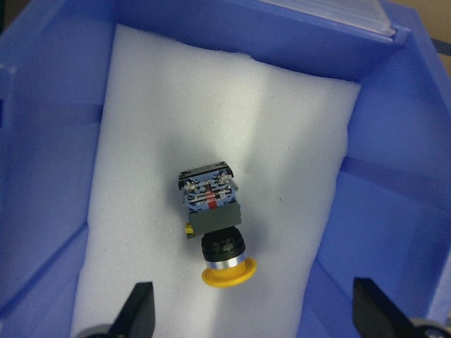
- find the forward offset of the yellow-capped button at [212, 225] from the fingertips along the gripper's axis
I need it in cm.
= 4.9
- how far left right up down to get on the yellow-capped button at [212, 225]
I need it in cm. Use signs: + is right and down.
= (-2.2, -1.8)
